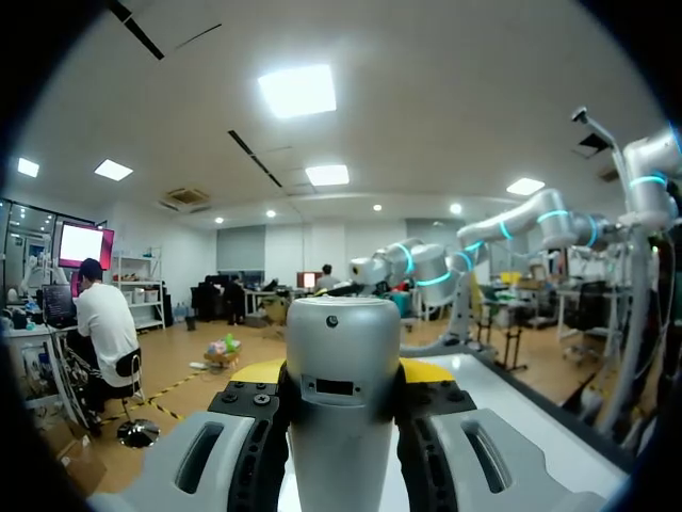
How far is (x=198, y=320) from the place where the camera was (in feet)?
14.79

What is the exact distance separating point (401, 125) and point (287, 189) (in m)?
2.36

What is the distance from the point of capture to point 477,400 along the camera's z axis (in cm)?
38.4

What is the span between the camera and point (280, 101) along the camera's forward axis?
153.8 centimetres

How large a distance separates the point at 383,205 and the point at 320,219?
1.60 metres

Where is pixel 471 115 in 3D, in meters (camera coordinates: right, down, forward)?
(1.287, -1.530, 1.692)

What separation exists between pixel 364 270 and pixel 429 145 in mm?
2555

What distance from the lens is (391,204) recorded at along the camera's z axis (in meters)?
4.43

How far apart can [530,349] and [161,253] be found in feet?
21.98

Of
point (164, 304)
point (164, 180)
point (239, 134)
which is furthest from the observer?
point (164, 304)

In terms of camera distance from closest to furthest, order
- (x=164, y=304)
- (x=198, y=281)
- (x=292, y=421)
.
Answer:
(x=292, y=421) < (x=164, y=304) < (x=198, y=281)

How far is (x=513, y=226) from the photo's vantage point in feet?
2.06

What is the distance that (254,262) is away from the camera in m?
5.27

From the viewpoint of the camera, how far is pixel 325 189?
3907 millimetres

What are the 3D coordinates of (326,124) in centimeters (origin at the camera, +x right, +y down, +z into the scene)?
(-21.2, -147.8, 205.6)

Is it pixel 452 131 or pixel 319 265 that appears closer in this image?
pixel 452 131

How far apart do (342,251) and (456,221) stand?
2914 millimetres

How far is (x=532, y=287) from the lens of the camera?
305.9 cm

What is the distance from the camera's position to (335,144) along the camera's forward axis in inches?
96.88

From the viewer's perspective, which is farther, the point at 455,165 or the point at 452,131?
the point at 455,165

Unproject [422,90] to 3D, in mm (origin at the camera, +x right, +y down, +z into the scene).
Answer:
(670, -1539, 1476)

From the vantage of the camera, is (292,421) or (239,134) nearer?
(292,421)

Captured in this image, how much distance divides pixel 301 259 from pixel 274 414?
5.30 m
